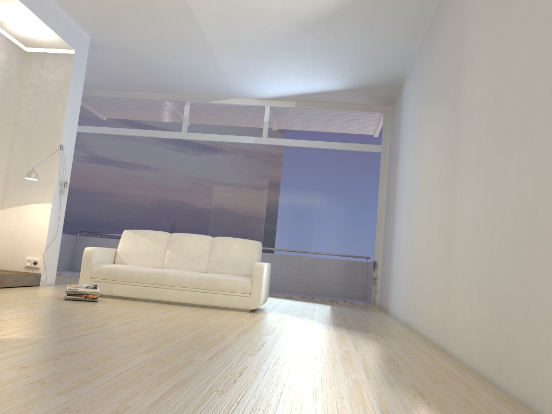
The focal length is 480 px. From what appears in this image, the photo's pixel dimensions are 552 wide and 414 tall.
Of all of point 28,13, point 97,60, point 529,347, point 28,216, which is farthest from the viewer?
point 97,60

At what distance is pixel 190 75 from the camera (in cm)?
808

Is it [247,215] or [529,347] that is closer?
[529,347]

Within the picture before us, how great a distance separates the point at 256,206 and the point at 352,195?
1.76 m

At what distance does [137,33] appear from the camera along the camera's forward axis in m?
6.68

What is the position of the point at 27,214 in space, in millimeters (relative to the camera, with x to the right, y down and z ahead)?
(-3311, 97, 6361)

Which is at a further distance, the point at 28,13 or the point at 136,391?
the point at 28,13

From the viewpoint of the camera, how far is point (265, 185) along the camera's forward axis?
8762 millimetres

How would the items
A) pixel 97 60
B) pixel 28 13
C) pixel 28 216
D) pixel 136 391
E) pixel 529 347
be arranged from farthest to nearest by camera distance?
pixel 97 60 → pixel 28 216 → pixel 28 13 → pixel 529 347 → pixel 136 391

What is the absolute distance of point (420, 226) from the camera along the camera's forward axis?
521 centimetres

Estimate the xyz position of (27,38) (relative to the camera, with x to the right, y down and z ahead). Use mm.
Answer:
(-3300, -2246, 6354)

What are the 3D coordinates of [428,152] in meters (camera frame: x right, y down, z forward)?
(1.63, -0.58, 5.12)

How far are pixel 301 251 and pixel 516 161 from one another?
603cm

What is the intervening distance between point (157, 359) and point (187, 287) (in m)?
2.93

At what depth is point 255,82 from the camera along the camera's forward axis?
8096mm

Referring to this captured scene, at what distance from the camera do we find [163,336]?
3.32m

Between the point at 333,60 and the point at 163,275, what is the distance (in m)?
3.92

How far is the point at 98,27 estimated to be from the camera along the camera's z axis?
21.7 feet

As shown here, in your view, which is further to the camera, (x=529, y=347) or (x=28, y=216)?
(x=28, y=216)

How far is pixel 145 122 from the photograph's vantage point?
1413 cm

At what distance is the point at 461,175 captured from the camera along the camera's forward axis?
3.77 m

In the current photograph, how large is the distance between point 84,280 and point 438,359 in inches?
159

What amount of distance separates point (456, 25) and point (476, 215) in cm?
200
